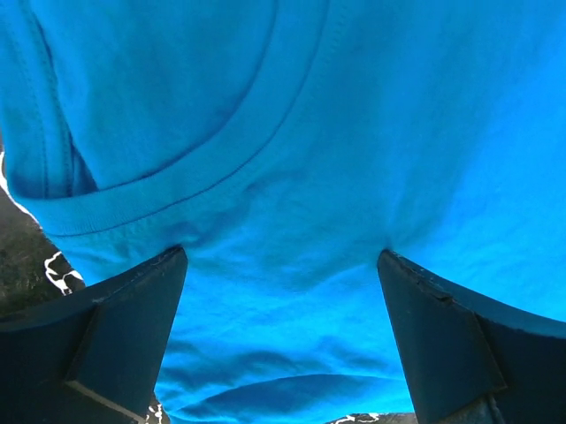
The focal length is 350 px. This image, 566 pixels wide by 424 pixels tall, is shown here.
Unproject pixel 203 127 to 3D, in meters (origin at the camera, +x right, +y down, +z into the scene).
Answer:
(-0.028, -0.031, 0.120)

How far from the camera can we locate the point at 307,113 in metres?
0.117

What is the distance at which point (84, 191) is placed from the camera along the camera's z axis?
132 millimetres

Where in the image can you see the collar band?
[203,168]

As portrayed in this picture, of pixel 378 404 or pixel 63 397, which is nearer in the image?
pixel 63 397

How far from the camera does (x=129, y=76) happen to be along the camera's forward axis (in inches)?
4.37

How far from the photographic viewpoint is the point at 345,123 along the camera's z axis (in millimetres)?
119

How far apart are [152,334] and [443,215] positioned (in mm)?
119

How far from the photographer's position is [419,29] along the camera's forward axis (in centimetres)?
10.4

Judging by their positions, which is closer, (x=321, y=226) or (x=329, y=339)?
(x=321, y=226)

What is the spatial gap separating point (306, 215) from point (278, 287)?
1.59 inches

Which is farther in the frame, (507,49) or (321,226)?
(321,226)

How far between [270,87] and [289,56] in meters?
0.011

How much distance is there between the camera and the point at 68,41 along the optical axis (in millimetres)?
105

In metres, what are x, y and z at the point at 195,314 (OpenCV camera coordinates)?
(-0.043, 0.048, 0.167)

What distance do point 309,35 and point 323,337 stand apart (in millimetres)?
138

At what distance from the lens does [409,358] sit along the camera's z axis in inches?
4.55

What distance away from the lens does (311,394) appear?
0.182 m
